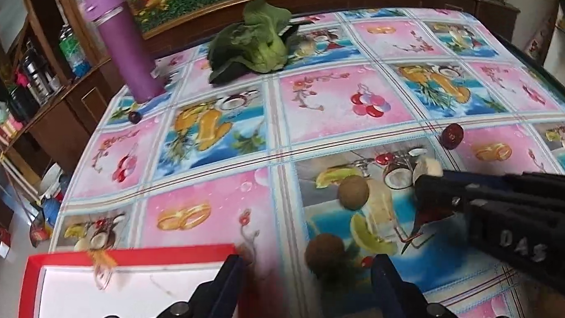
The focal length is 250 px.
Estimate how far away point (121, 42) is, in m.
0.248
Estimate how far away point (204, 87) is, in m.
0.317
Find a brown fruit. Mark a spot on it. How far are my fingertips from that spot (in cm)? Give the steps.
Where the fingertips would meet: at (306, 262), depth ~ 13.1 cm
Brown fruit: at (354, 189), depth ~ 16.8 cm
Ahead = object depth - fingertip depth = 16.8 - 13.1 = 3.7 cm
Right of the fingertips ~ 3.2 cm
Down from the fingertips ~ -3.9 cm
Straight-line distance = sqrt(ahead**2 + right**2 + down**2) = sqrt(3.7**2 + 3.2**2 + (-3.9)**2) = 6.3 cm
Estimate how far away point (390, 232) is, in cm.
16.7
